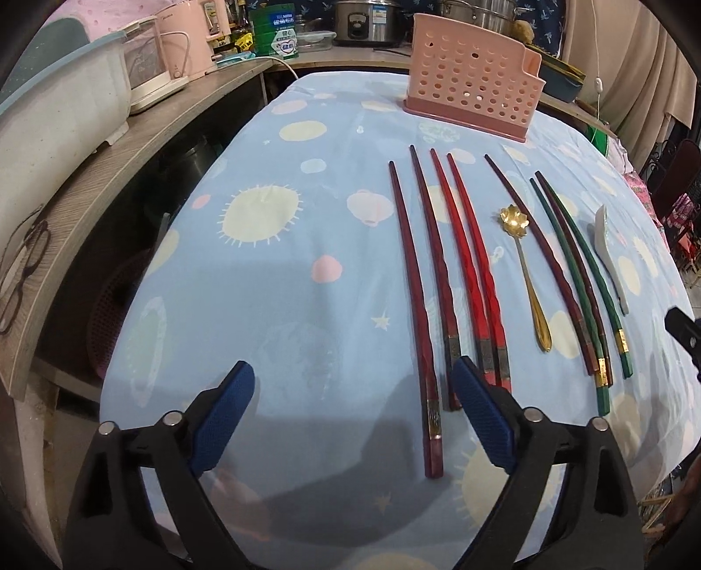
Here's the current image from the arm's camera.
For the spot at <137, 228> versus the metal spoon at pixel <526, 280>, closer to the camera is the metal spoon at pixel <526, 280>.
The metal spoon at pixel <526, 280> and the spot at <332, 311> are 0.134m apart.
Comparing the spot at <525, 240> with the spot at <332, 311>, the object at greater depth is the spot at <525, 240>.
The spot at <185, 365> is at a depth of 0.127m.
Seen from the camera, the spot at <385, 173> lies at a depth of 0.216m.
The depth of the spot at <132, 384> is 0.119m.
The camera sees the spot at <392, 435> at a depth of 0.111m.
